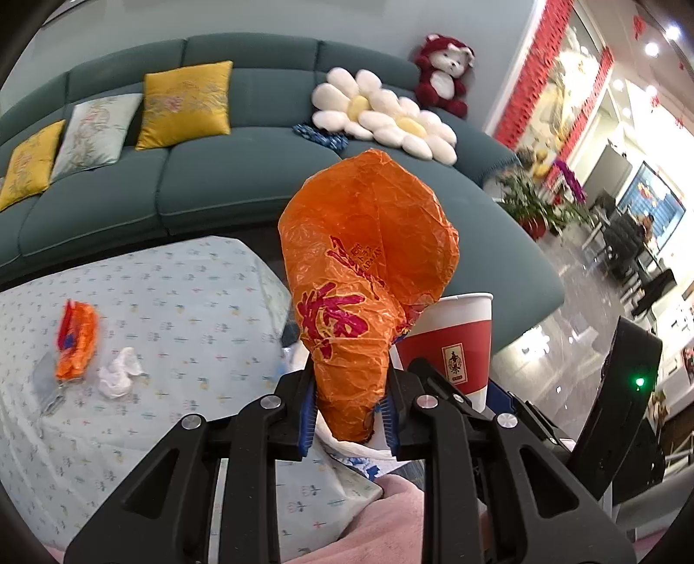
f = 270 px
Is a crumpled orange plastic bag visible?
yes

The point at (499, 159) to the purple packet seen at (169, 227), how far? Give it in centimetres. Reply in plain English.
I can't answer that: there isn't a purple packet in the photo.

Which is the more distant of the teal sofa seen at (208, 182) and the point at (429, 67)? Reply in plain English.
Looking at the teal sofa seen at (208, 182) and the point at (429, 67), the one further back is the point at (429, 67).

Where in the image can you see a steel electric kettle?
I don't see a steel electric kettle.

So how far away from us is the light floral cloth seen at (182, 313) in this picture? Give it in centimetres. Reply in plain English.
From the lens, the light floral cloth seen at (182, 313) is about 37.7 cm away.

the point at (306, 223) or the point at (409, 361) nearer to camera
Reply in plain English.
Out of the point at (306, 223) and the point at (409, 361), closest to the camera is the point at (306, 223).

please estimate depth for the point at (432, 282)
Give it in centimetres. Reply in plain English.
From the viewpoint of this photo, the point at (432, 282) is 10.8 cm away.

